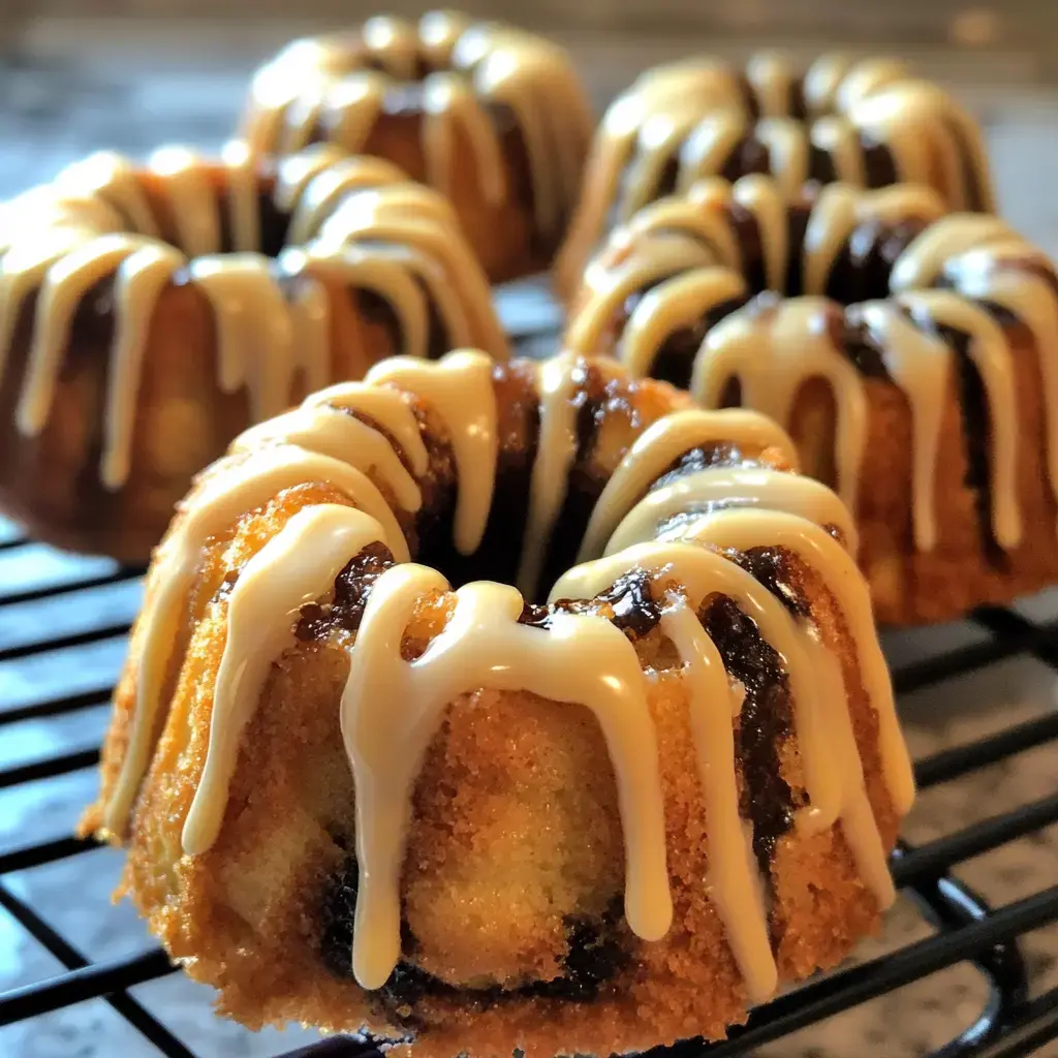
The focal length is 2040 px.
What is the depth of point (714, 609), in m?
0.286
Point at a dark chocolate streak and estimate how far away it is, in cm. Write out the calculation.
Position in the image: (755, 721)
Endpoints: (761, 565), (768, 876)
Size in the image = sqrt((768 - 761)^2 + (876 - 565)^2) = 311 px
Physical size ≈ 4.3 cm
Distance = focal length * physical size / size in the image = 2040 * 4.3 / 311 = 28.2 cm
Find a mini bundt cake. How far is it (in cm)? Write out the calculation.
Position in the image: (776, 138)
Endpoints: (588, 161), (972, 120)
Size in the image = sqrt((972 - 588)^2 + (161 - 120)^2) = 386 px
Physical size ≈ 8.6 cm
Distance = focal length * physical size / size in the image = 2040 * 8.6 / 386 = 45.5 cm
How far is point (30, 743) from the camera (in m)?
0.360
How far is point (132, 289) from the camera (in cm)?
36.4
